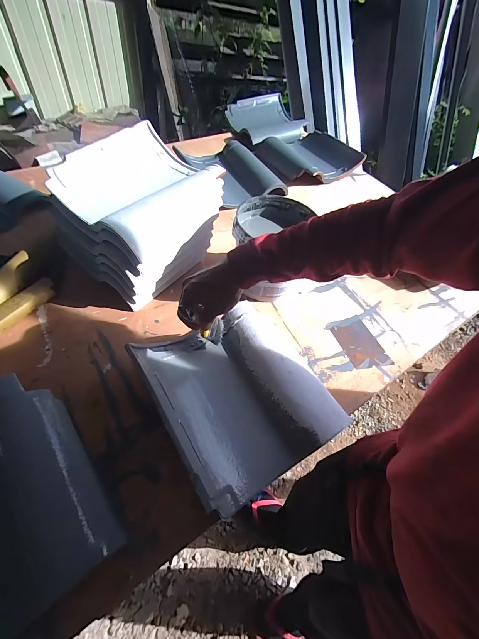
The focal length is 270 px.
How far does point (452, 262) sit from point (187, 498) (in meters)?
0.49

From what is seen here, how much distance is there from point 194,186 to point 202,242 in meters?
0.13

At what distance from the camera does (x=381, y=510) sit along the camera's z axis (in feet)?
1.37

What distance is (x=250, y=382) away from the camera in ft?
1.75

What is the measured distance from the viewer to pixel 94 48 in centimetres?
139.3

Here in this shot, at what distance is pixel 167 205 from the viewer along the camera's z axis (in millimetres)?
600

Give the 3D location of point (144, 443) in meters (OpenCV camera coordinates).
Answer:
(-0.166, 0.216, 0.472)

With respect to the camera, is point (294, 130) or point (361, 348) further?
point (294, 130)

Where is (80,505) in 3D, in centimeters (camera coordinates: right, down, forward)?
(-23.2, 27.1, 39.3)

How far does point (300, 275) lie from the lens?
0.41 m

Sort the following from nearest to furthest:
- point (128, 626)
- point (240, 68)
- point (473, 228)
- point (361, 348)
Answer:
point (473, 228), point (361, 348), point (128, 626), point (240, 68)

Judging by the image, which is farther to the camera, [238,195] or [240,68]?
[240,68]

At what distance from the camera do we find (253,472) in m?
0.44

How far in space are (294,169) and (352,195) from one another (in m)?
0.29

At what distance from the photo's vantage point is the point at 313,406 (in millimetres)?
494

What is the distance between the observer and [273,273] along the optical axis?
400mm

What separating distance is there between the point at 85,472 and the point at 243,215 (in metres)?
0.59

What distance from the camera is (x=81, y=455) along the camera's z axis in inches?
16.98

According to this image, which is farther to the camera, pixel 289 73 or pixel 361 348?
pixel 289 73

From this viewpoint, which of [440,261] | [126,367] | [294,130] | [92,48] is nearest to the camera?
[440,261]

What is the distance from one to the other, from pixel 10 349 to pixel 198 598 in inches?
40.11

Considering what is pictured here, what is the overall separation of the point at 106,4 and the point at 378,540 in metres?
2.39

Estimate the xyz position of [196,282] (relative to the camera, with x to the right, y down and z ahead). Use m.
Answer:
(-0.065, -0.056, 0.410)
